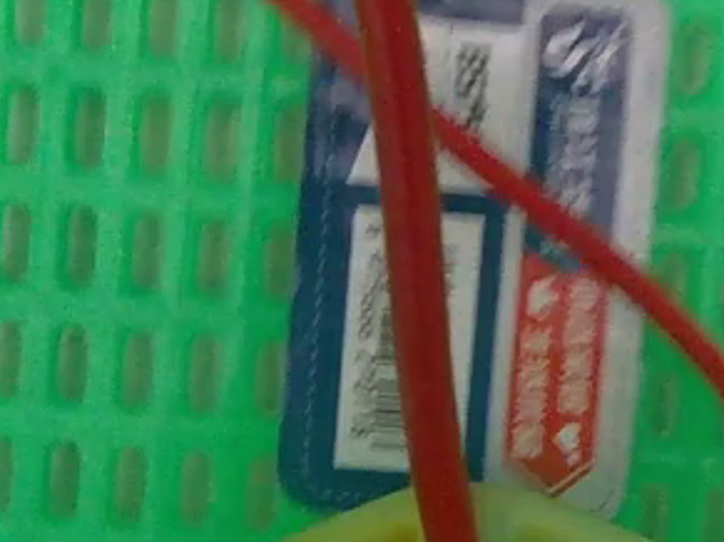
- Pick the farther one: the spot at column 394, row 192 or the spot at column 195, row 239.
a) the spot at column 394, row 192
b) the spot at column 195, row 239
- b)
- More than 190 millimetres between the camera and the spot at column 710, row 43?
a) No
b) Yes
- a)
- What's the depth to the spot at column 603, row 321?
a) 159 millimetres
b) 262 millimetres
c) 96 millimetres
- c)
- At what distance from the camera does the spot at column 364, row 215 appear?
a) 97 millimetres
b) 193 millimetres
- a)
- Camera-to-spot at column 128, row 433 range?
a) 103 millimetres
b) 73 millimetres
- a)
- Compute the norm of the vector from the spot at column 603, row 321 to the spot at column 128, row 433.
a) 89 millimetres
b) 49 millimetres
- b)
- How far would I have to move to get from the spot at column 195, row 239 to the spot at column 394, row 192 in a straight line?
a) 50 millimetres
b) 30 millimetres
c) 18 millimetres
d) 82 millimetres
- a)
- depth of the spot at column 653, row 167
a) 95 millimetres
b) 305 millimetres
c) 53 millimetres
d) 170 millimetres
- a)
